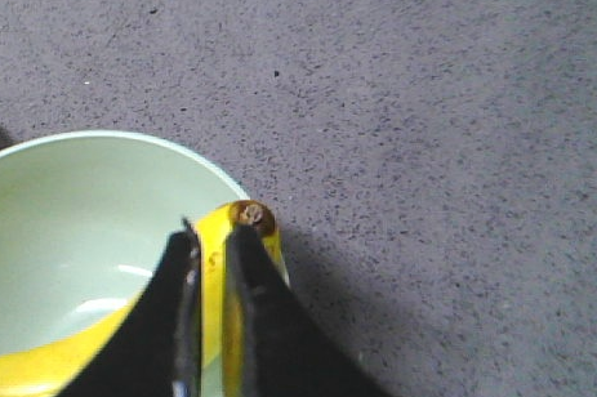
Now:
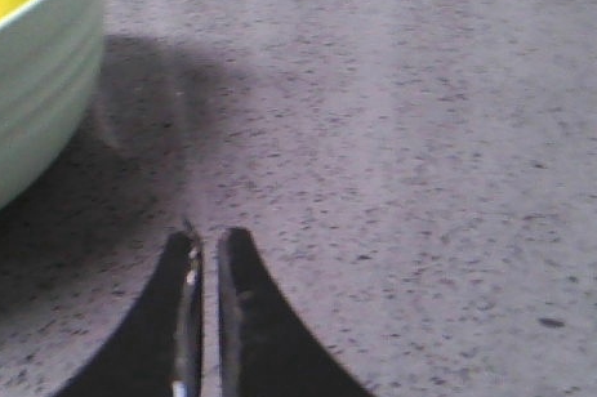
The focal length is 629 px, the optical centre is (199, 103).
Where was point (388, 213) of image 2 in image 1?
out of view
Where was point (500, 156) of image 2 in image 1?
out of view
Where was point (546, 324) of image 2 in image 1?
out of view
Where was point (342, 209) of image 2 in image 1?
out of view
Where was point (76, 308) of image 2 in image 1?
out of view
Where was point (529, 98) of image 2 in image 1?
out of view
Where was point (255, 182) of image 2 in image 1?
out of view
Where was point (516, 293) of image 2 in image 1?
out of view
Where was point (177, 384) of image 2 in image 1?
on the gripper
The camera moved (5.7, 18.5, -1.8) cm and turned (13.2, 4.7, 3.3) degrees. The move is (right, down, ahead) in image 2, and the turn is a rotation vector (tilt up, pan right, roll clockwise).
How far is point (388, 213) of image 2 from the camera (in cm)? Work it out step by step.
Same point in image 1: out of view, so can't triangulate
Estimated depth ≈ 22.1 cm
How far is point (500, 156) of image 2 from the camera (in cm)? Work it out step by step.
Same point in image 1: out of view, so can't triangulate
Estimated depth ≈ 23.4 cm
